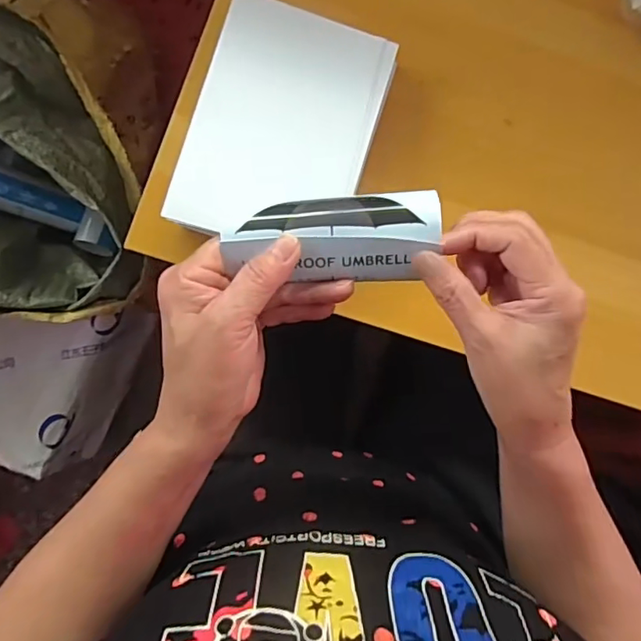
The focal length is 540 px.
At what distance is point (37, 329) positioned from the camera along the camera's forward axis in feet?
2.338

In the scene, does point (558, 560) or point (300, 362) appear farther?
point (300, 362)

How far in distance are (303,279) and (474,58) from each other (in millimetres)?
292

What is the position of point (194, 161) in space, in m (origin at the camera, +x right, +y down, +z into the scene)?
(-0.090, -0.115, 0.379)

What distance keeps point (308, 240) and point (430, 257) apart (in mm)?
65

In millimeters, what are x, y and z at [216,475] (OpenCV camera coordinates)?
(-80, 118, 440)

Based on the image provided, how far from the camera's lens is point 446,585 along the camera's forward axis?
29.2 centimetres

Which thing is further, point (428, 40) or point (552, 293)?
point (428, 40)

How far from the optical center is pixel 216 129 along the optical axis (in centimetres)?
38.5

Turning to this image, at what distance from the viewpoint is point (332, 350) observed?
573mm

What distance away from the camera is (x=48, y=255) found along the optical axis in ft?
2.077

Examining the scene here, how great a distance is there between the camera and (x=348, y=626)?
10.40 inches

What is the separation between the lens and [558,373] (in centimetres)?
27.9

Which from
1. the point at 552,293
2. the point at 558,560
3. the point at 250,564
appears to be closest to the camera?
the point at 552,293

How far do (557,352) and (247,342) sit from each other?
15.8 cm

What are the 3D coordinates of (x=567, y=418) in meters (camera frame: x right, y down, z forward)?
(0.133, 0.051, 0.296)

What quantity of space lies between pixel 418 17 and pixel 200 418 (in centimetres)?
37.8

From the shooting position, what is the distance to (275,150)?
1.283 feet

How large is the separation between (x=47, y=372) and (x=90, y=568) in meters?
0.475

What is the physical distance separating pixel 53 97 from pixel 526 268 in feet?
1.722

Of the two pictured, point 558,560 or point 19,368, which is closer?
point 558,560

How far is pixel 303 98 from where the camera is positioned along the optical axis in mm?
395

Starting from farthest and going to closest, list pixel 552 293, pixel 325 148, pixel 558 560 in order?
pixel 325 148, pixel 558 560, pixel 552 293
